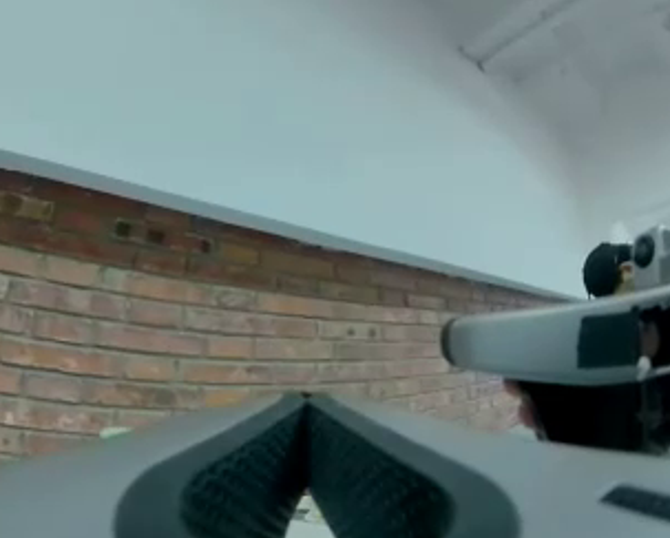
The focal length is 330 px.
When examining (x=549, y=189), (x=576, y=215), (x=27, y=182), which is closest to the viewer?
(x=27, y=182)

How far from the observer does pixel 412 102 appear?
1165 mm

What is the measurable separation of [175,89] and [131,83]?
0.323ft

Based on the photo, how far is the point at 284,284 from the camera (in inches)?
34.46

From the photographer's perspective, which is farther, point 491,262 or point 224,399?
point 491,262

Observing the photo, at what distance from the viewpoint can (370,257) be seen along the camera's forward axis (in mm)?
1076

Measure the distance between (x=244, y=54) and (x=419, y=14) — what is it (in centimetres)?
120.3

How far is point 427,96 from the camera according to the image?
1.250 meters

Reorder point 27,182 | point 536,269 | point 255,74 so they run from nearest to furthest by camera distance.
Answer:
1. point 27,182
2. point 255,74
3. point 536,269

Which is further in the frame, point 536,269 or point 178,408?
point 536,269

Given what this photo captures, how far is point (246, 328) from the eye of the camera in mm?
796

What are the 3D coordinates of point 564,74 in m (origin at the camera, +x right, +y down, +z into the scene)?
(1.809, -1.446, 2.065)

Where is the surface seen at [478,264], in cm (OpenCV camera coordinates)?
(53.3, -1.0, 120.1)

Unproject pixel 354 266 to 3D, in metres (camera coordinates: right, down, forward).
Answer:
(0.061, -0.006, 1.028)

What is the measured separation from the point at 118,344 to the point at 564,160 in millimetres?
3096

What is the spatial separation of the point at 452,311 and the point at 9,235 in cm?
139.0

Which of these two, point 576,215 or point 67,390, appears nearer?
point 67,390

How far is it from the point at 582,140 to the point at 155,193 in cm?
353.4

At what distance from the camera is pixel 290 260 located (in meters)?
0.899

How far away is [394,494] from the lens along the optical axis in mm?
79

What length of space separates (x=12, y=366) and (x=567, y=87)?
3.450m

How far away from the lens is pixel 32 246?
0.530 m

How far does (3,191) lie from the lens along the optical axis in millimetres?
496
